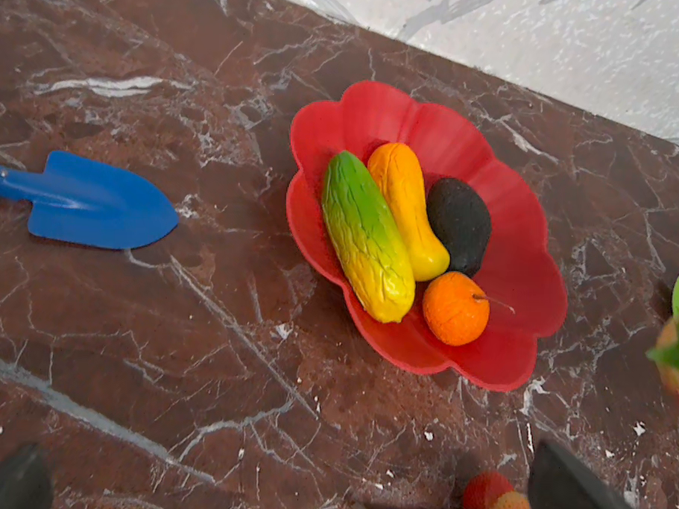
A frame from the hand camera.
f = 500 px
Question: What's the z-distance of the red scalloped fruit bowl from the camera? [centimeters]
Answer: 46.1 cm

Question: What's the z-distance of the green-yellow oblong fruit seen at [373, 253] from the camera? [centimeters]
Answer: 36.1 cm

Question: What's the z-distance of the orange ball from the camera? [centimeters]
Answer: 37.2 cm

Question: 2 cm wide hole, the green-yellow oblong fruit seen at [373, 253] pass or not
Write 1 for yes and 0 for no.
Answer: 0

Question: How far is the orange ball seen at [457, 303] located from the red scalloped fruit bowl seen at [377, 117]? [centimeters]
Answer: 17.2 cm

